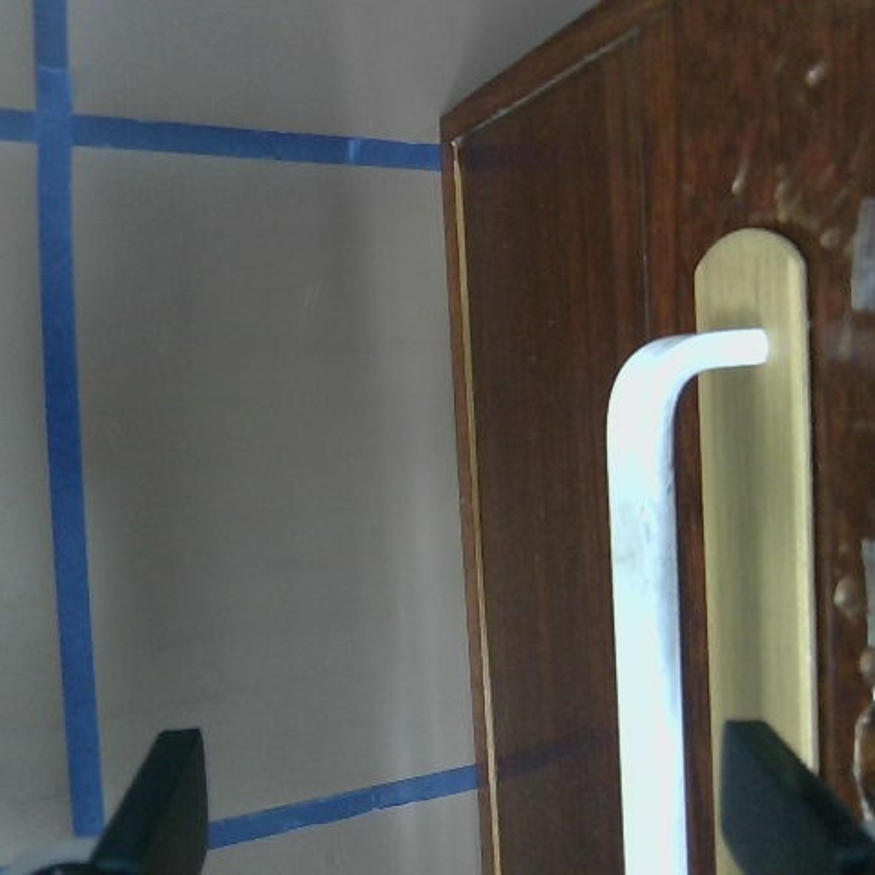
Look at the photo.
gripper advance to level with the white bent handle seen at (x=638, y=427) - 1.7 cm
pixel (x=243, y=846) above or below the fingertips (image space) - below
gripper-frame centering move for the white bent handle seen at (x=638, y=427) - 3.7 cm right, 5.9 cm up
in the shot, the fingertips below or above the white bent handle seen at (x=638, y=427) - below
